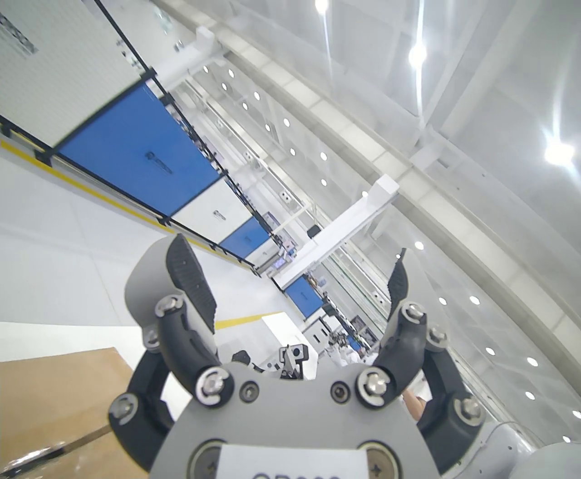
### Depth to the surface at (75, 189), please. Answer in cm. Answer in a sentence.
The surface at (75, 189) appears at a camera distance of 177.5 cm.

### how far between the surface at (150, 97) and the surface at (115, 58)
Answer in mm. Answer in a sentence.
As the crow flies, the surface at (150, 97) to the surface at (115, 58) is 371 mm.

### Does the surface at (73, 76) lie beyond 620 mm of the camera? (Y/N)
Y

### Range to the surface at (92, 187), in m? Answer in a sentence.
The surface at (92, 187) is at a depth of 2.036 m.

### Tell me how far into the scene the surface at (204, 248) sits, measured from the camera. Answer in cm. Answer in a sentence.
In this image, the depth of the surface at (204, 248) is roughly 391.4 cm.

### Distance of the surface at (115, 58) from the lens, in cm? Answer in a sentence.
The distance from the camera to the surface at (115, 58) is 146.8 cm.

